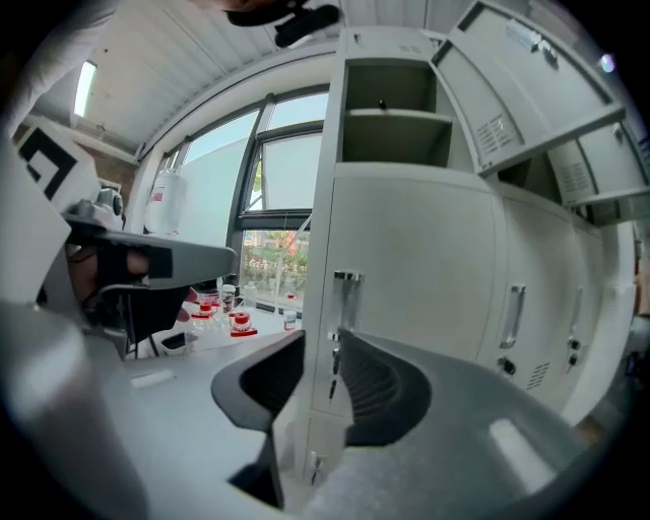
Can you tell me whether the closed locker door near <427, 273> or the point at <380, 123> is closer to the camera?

the closed locker door near <427, 273>

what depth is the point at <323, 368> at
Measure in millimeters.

213 millimeters

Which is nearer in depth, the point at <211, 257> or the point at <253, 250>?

the point at <211, 257>

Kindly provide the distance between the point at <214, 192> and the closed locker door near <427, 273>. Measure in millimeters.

1801 millimeters

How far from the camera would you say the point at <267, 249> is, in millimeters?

1148 millimeters

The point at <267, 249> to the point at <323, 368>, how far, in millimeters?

1055 millimeters

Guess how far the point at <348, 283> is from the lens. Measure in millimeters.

207 millimeters

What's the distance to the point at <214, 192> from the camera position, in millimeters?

1306 millimeters

